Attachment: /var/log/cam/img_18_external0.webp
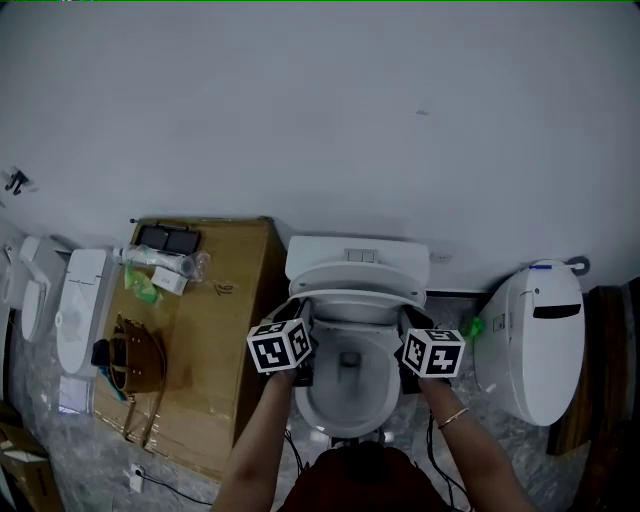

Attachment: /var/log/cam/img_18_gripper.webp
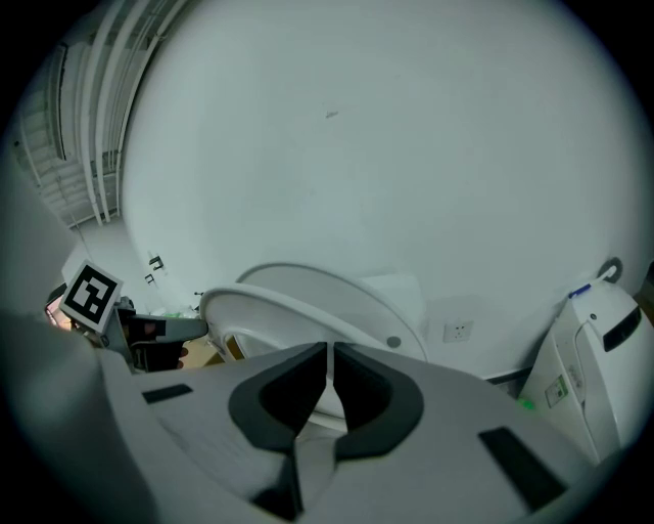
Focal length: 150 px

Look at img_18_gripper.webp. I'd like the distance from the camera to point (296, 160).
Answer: 30.7 centimeters
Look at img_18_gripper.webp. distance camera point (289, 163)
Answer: 31.5 centimeters
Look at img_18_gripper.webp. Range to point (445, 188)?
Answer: 24.0 centimeters
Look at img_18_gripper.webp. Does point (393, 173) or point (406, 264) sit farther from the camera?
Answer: Point (406, 264)
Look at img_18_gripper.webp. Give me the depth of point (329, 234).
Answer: 36.1 centimeters
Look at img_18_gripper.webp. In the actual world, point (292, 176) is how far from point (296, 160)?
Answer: 3.9 centimeters
